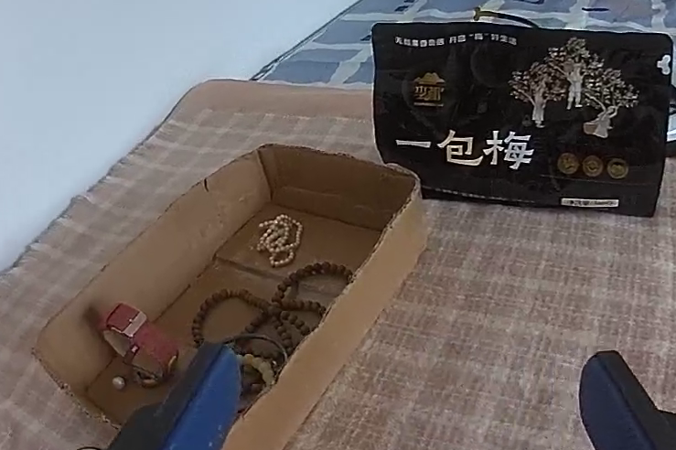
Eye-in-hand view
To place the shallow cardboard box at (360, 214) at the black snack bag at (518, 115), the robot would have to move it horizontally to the right in the image.
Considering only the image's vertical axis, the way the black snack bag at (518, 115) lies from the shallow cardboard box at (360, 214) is up.
